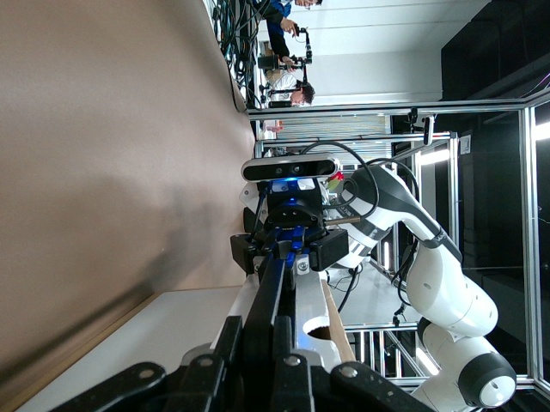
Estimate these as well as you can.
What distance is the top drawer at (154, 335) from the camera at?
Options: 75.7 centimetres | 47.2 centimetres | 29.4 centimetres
29.4 centimetres
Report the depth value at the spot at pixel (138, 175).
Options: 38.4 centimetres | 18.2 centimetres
38.4 centimetres
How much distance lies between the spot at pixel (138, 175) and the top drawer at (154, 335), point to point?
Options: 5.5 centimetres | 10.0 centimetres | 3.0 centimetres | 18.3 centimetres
18.3 centimetres
